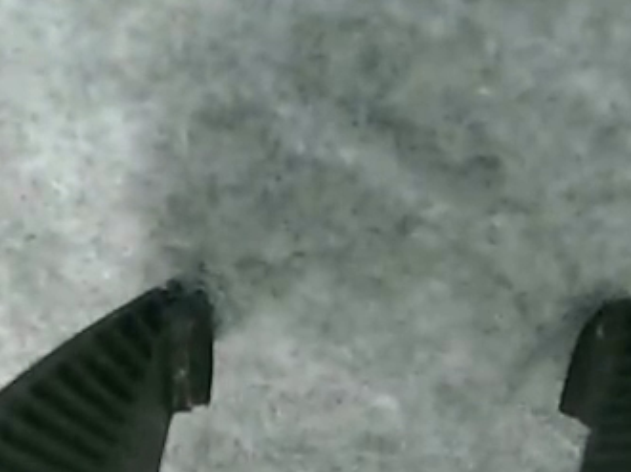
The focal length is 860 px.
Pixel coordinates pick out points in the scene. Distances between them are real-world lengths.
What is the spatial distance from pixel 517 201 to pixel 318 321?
3.2 cm

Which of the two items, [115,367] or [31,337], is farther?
[31,337]

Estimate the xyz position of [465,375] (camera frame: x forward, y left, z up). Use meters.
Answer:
(0.127, -0.021, -0.020)

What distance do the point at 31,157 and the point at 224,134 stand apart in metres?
0.025

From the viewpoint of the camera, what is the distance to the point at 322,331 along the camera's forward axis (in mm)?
123

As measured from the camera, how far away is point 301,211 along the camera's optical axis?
4.50 inches

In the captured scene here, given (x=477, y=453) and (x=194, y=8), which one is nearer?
(x=194, y=8)

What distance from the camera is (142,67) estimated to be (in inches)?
4.12

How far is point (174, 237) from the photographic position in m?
0.115

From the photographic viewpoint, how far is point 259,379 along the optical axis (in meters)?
0.126

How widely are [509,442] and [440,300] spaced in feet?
0.088

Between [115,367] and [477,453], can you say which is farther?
[477,453]

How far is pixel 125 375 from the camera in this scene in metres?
0.101

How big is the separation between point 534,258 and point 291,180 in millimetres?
35

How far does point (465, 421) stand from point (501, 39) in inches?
2.25

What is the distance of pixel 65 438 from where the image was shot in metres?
0.093

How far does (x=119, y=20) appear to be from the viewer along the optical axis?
10.2 cm

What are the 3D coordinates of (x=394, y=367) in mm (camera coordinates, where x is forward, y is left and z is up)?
(126, -11, -19)

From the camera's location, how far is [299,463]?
13.3cm

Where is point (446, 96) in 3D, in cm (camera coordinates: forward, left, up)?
(10.8, -1.6, 1.7)

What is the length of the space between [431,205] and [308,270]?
0.74 inches
